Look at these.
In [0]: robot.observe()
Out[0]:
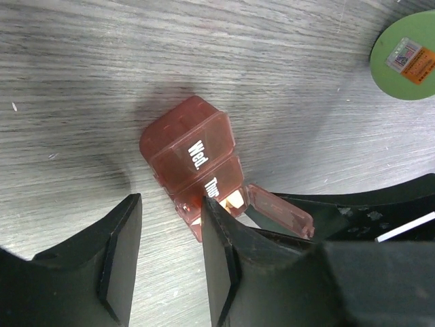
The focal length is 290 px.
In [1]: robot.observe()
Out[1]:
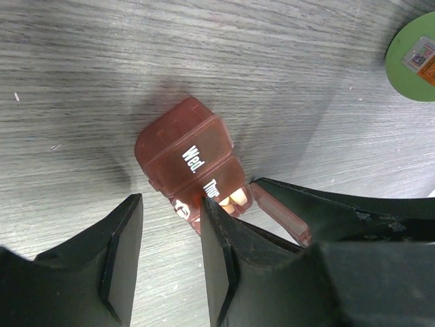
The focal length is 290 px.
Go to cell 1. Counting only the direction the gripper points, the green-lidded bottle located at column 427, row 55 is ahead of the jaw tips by 74 mm.
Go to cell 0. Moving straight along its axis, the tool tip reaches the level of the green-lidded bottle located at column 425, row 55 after 74 mm.
